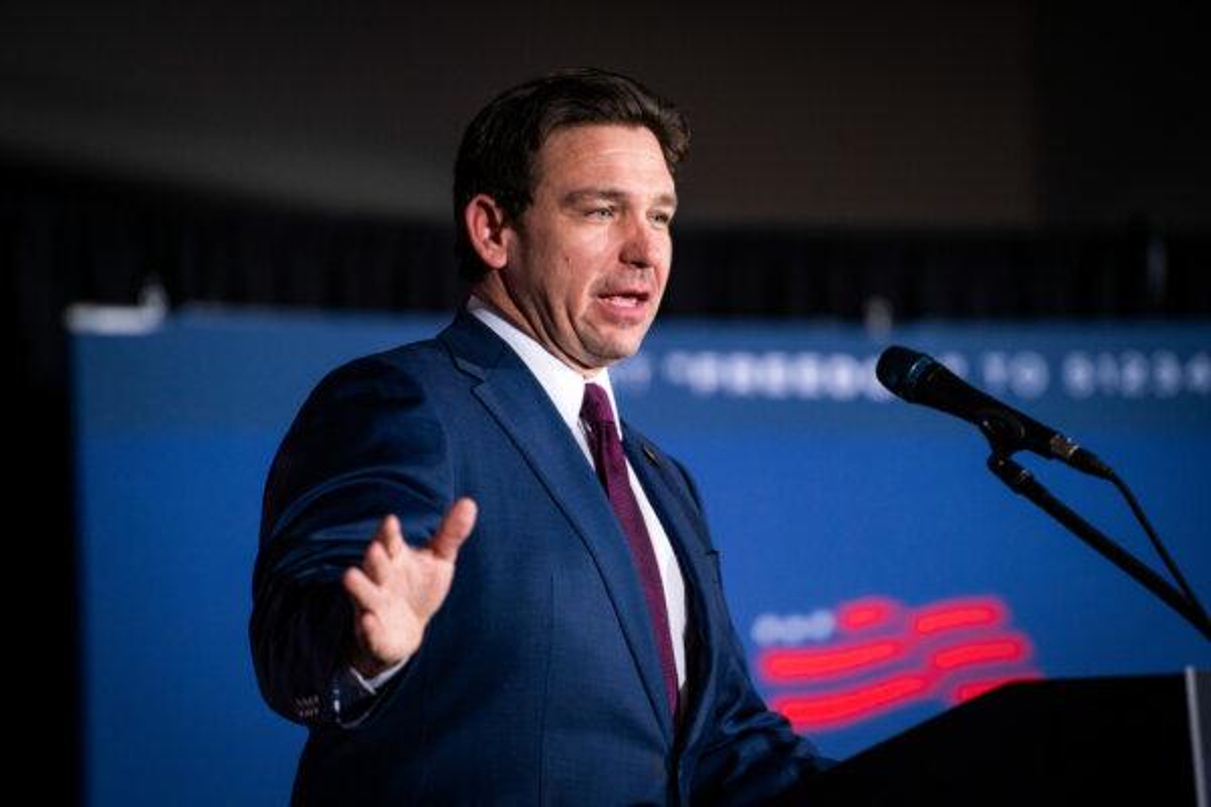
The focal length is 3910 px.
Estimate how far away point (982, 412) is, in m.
3.067
